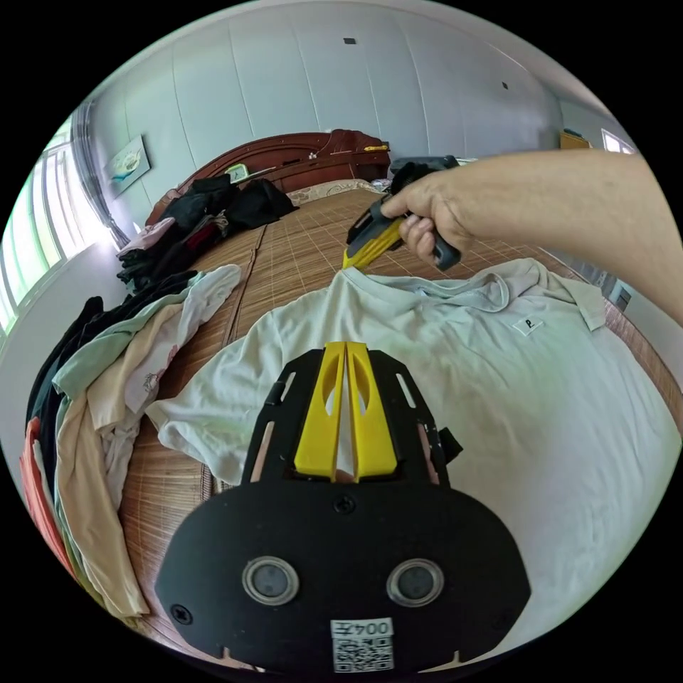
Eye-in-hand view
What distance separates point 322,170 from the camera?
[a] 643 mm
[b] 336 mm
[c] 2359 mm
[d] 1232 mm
d
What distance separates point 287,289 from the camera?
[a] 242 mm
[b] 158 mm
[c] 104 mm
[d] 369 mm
d
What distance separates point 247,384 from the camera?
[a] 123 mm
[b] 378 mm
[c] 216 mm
c
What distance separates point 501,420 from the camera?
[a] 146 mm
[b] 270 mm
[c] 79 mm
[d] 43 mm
a
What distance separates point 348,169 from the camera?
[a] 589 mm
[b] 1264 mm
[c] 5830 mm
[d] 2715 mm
b
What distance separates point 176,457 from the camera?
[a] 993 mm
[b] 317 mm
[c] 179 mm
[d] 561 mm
c
